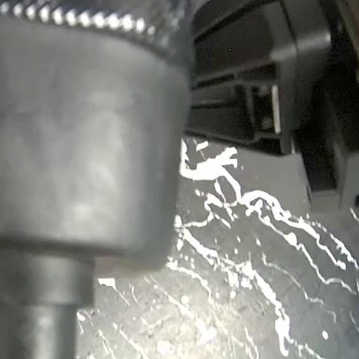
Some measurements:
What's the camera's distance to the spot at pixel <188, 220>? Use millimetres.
308 millimetres.
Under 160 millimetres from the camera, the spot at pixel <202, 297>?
No.
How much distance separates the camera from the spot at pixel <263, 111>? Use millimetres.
178 millimetres.
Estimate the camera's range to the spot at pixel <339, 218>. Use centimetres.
36.4 centimetres.
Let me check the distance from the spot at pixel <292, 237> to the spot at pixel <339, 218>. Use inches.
1.6 inches.
